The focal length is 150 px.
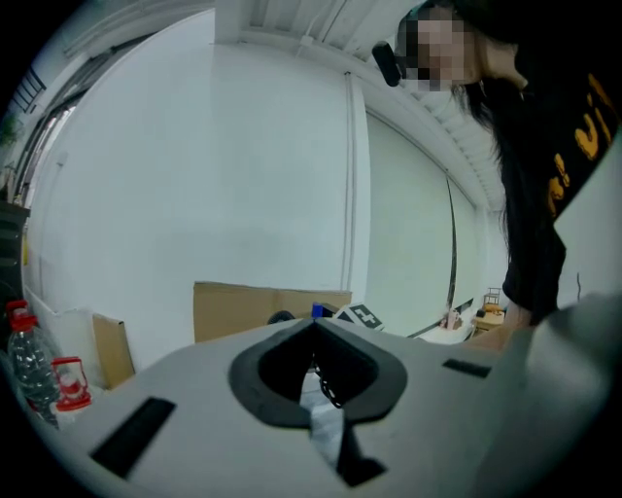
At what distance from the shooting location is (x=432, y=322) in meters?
1.233

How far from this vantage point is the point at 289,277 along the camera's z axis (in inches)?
21.79

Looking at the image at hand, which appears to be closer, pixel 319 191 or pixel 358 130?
pixel 319 191

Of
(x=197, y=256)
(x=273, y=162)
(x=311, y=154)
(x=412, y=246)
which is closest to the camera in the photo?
(x=197, y=256)

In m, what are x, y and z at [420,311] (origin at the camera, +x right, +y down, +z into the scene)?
(1.018, 0.603, 1.124)

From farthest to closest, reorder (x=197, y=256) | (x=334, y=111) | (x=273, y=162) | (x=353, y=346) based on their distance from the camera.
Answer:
(x=334, y=111), (x=273, y=162), (x=197, y=256), (x=353, y=346)

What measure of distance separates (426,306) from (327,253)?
131.2cm

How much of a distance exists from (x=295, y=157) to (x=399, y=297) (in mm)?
1168

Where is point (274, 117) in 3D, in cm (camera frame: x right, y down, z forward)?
(-18.2, -64.1, 56.9)

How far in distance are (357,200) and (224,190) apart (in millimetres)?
573

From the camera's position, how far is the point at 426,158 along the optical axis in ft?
4.380

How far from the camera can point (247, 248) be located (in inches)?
19.96

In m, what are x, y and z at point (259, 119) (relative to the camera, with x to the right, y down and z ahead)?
(-0.245, -0.611, 0.544)

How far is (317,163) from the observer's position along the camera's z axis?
63.1 cm

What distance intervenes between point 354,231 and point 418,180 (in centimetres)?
118.5

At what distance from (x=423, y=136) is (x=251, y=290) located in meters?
2.201

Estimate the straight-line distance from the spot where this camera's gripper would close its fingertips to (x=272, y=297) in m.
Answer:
0.438

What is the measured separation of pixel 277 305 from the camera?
0.503 metres

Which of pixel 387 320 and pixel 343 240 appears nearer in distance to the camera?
pixel 343 240

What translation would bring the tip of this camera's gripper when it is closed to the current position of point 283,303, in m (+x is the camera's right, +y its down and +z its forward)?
(-0.111, 0.153, 0.400)

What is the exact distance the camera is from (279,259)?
546 mm

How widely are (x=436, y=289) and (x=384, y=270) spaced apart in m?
0.918

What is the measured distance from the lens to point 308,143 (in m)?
0.623

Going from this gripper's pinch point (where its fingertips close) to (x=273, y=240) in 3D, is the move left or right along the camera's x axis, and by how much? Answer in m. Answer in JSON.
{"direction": "left", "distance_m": 0.152}

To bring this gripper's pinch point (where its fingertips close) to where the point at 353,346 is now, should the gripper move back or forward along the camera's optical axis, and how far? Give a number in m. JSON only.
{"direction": "back", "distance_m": 0.045}

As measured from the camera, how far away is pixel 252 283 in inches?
19.74

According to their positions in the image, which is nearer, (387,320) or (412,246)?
(387,320)
